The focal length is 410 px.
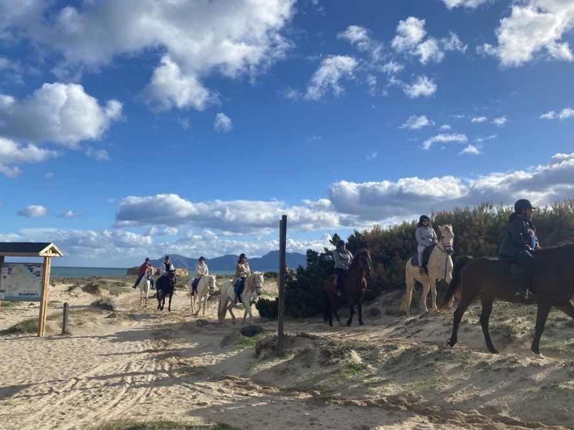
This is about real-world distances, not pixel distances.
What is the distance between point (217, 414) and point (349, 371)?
2443mm

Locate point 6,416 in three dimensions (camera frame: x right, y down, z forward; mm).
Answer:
(-4066, 2916, 5967)

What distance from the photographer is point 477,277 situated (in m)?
8.04

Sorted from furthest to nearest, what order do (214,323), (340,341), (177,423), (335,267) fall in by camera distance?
(214,323)
(335,267)
(340,341)
(177,423)

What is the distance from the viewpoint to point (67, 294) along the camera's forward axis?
2939 centimetres

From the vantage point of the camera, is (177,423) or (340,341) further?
(340,341)

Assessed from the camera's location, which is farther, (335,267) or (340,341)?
(335,267)

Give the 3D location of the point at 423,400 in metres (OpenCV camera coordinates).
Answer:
(1.91, 2.59, 5.78)

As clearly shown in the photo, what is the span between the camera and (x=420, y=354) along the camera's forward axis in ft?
23.7

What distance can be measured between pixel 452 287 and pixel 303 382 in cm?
383

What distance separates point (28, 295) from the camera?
13.0 m

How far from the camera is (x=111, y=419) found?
18.5ft

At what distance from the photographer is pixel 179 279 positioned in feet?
153

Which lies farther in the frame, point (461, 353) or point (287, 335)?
point (287, 335)

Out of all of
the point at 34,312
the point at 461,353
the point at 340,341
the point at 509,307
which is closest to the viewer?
the point at 461,353

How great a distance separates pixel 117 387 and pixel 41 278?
751 cm

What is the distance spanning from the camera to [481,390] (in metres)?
5.76

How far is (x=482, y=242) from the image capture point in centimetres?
1590

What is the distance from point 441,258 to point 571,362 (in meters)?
6.67

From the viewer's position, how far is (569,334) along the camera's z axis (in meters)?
8.10

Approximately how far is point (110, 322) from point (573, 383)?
15047mm

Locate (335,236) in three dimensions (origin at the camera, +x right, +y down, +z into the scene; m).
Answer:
(2.14, 0.95, 18.37)

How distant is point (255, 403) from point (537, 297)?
16.3ft
